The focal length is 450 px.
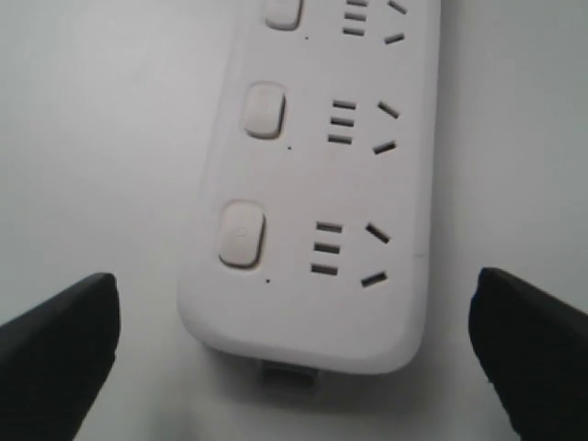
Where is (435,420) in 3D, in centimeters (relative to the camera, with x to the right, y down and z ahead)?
(4.7, 7.2, 14.9)

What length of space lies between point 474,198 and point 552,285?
4.0 cm

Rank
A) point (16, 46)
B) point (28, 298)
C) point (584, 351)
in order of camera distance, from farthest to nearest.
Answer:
point (16, 46) → point (28, 298) → point (584, 351)

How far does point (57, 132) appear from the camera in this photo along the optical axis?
7.00 inches

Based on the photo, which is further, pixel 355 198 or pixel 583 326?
pixel 355 198

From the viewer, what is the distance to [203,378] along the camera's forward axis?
15.1 cm

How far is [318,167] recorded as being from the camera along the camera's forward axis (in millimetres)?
146

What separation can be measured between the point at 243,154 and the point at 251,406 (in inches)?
3.22

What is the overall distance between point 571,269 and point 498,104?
0.070 m

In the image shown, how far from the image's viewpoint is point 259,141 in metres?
0.148

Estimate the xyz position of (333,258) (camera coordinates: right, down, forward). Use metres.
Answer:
(0.012, 0.017, 0.135)

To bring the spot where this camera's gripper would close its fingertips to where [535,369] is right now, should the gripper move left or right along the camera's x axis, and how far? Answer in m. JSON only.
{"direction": "right", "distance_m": 0.049}

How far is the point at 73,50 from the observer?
0.624ft

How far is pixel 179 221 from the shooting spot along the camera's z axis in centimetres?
16.8

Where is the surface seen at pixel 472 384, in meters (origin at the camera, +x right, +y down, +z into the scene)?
(0.060, 0.062, 0.153)

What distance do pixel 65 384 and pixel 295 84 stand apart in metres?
0.110

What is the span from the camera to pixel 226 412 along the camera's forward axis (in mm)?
148

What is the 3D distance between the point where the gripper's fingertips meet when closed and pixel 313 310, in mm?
10

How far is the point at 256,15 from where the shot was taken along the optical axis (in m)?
0.165

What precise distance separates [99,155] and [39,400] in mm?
109

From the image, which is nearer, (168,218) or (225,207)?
(225,207)

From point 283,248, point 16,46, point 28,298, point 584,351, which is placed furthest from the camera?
point 16,46

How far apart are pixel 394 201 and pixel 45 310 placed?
3.88 inches

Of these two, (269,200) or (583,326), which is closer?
(583,326)

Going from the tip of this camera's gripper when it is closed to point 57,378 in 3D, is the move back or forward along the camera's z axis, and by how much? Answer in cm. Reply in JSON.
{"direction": "back", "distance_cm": 2.9}

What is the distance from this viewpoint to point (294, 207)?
0.460 feet

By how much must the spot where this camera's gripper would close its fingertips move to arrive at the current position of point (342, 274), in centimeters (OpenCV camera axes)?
(1.3, -1.0, 1.3)
